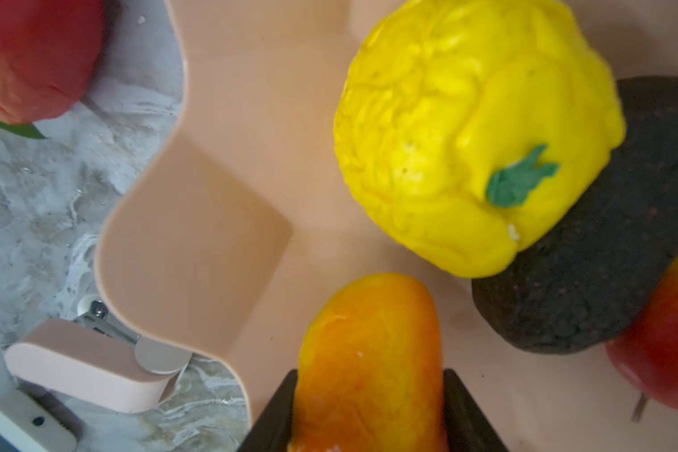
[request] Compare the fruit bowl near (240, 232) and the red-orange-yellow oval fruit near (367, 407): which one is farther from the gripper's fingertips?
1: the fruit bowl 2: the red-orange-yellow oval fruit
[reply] 1
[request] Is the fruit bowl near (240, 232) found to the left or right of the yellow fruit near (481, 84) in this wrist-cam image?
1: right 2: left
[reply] 2
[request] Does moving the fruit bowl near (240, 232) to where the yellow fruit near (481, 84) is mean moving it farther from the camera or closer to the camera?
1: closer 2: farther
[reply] 1
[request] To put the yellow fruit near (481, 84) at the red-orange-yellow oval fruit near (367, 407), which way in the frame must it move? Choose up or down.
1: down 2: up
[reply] 1
